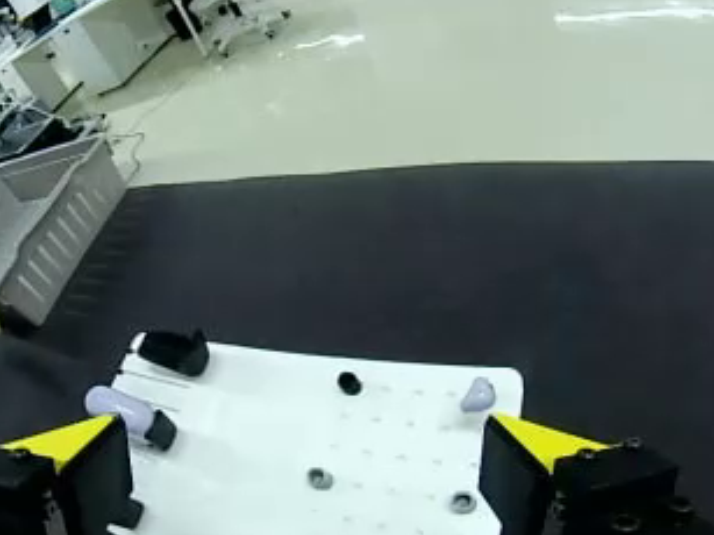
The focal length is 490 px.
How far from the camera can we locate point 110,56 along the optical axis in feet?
10.801

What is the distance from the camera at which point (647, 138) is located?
131.7 centimetres

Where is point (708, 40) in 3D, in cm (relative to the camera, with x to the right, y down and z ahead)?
(148.8, -91.7, 150.1)

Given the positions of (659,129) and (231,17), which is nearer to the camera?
(659,129)

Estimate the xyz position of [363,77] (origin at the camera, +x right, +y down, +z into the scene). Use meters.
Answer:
(0.040, -0.864, 2.134)

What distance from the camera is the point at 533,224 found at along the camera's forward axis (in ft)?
1.087

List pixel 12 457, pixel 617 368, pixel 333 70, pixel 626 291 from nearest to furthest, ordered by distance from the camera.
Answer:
1. pixel 12 457
2. pixel 617 368
3. pixel 626 291
4. pixel 333 70

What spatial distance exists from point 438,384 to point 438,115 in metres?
1.633

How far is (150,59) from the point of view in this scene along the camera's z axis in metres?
3.657

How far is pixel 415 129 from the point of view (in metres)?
1.747

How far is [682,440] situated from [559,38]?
2074mm

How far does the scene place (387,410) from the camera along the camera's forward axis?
275 mm

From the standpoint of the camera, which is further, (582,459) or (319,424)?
(319,424)

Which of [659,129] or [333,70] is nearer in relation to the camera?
[659,129]

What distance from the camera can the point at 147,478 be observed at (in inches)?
11.38

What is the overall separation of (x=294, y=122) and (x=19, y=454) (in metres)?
2.132

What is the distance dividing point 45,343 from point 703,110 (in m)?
1.823

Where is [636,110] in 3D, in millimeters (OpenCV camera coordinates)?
(951, -516, 1410)

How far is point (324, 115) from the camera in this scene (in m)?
2.038

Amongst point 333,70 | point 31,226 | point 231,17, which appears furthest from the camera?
point 231,17

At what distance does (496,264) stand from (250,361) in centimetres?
17.9

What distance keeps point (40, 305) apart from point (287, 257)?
0.293 m

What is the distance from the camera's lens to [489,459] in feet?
0.340
